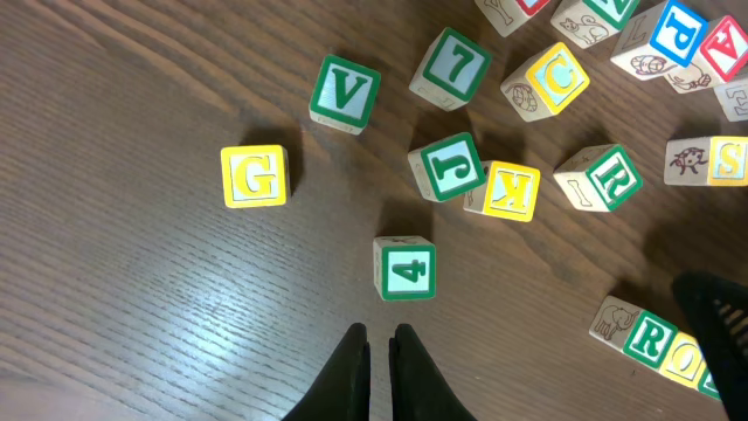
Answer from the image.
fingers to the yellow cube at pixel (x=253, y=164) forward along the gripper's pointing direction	10.9 centimetres
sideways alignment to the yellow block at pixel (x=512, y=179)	7.6 centimetres right
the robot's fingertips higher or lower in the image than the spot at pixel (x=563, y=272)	lower
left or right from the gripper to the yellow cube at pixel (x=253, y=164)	left
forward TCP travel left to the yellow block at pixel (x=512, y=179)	12.6 centimetres
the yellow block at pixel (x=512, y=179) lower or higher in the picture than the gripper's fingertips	higher
